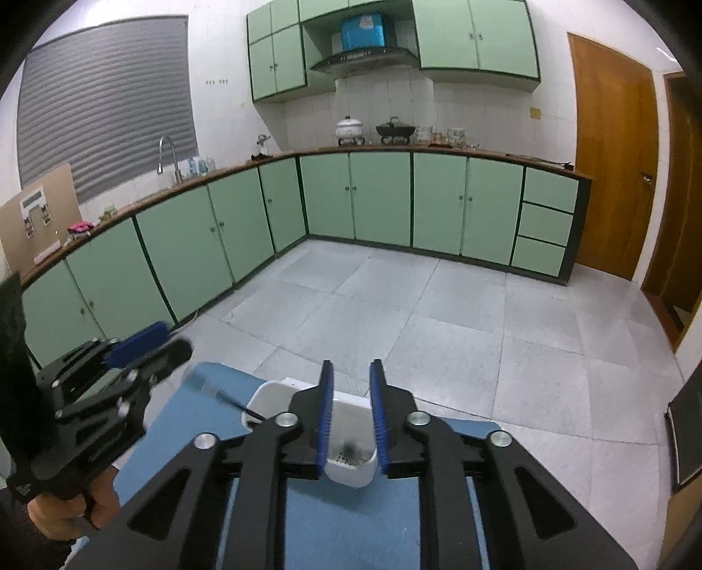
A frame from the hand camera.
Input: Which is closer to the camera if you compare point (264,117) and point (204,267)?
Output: point (204,267)
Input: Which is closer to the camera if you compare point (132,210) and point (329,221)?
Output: point (132,210)
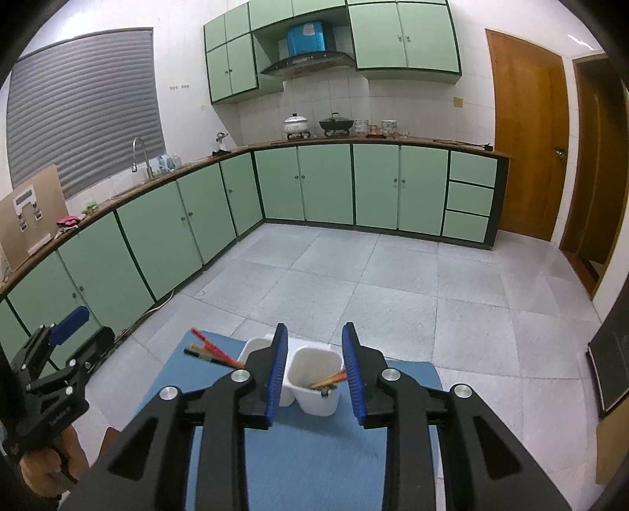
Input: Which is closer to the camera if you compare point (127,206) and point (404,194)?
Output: point (127,206)
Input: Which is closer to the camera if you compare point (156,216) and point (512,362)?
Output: point (512,362)
